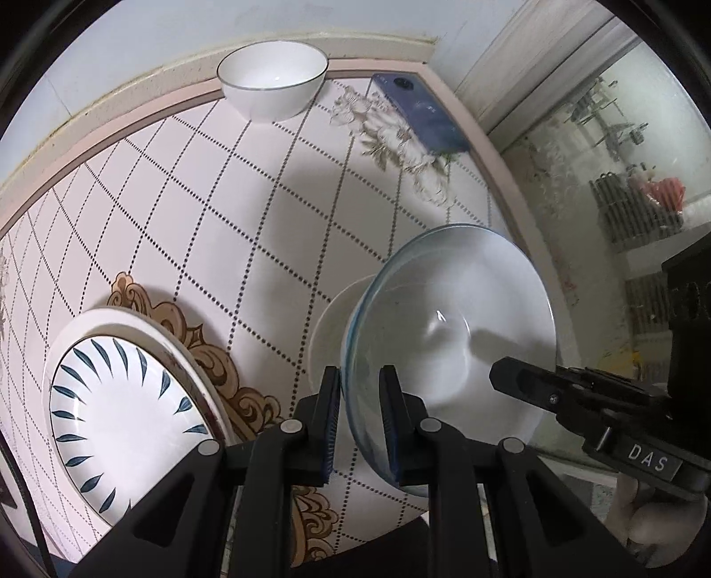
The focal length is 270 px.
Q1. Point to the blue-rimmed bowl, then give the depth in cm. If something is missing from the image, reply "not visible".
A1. x=448, y=338, 14.5 cm

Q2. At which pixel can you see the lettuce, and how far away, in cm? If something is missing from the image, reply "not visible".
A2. not visible

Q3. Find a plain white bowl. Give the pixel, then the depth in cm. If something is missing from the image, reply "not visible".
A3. x=270, y=102, 19.0 cm

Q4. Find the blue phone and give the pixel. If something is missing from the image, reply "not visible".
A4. x=419, y=114

